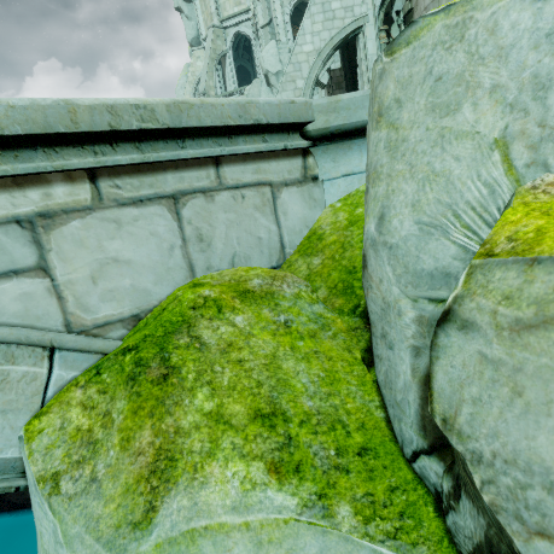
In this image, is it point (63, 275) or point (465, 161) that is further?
point (63, 275)

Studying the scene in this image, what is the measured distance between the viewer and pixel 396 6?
20057 mm

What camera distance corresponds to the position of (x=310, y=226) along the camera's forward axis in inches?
129

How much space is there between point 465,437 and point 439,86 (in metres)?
1.17

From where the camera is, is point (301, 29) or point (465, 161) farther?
point (301, 29)

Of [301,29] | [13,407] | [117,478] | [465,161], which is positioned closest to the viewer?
[465,161]

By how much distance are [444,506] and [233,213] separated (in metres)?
2.13

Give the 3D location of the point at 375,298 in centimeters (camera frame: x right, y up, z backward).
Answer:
(45, -11, -177)

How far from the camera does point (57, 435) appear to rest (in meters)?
1.66

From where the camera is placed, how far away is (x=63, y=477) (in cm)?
156

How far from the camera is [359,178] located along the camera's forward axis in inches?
133

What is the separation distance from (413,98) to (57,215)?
5.94ft

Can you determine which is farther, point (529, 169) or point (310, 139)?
point (310, 139)

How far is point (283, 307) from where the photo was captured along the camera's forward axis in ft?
7.71

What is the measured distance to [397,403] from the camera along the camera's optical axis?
5.62ft

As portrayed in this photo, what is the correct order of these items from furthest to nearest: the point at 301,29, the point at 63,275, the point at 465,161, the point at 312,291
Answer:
the point at 301,29, the point at 312,291, the point at 63,275, the point at 465,161

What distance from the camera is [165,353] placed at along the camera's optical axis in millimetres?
1933

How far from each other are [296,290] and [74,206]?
1.36 meters

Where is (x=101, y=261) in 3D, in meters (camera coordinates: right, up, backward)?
(-1.02, 0.08, -2.23)

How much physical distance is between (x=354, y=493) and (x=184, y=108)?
7.48 feet

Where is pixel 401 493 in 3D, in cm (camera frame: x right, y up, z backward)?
(53, -93, -158)

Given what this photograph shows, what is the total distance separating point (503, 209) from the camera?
1.27 meters

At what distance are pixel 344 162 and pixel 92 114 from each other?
196 cm
